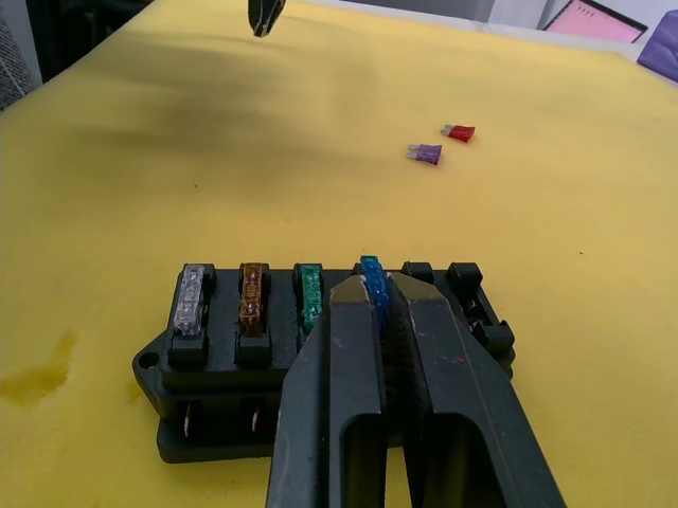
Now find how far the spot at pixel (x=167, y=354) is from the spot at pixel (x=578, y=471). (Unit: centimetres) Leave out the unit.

11.0

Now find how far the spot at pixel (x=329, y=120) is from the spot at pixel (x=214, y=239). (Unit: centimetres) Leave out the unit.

12.2

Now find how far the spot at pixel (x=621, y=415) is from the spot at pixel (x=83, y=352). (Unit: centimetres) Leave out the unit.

15.9

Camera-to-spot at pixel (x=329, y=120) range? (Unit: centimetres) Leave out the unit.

24.8

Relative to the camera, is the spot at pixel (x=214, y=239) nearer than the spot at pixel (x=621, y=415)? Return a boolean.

false

